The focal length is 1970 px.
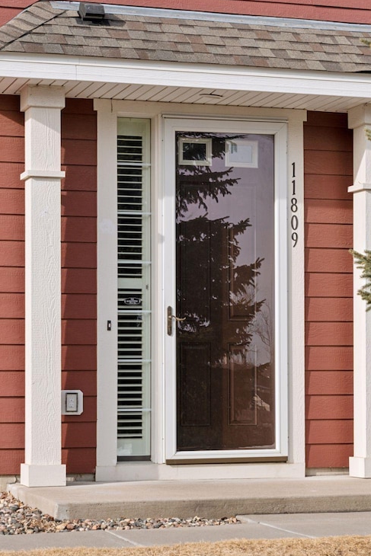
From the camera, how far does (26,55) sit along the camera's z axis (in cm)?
1263

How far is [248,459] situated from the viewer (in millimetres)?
14155

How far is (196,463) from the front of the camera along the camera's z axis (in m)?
14.0

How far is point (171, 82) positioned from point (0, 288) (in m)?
1.86

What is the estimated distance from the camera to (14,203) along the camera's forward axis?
537 inches

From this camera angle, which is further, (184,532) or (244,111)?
(244,111)

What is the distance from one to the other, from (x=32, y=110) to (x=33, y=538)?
3921 mm

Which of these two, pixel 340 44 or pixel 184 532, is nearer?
pixel 184 532

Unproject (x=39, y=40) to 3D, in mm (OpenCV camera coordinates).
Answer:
(-944, -1539, 12818)

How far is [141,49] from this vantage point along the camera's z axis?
43.2 feet

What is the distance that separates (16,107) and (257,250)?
6.80 feet

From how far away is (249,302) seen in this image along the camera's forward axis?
14.4m

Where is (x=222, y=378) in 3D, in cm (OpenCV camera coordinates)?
(26, 72, 1422)

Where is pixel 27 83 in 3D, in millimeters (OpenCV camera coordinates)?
(-1046, -1285, 13044)

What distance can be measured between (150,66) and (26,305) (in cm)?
182

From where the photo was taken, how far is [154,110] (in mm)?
14165

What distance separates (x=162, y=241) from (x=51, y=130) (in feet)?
4.16

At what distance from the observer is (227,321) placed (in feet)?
46.8

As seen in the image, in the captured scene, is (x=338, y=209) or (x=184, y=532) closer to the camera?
(x=184, y=532)

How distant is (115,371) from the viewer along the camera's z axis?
13.9 meters

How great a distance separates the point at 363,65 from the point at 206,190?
1438 mm
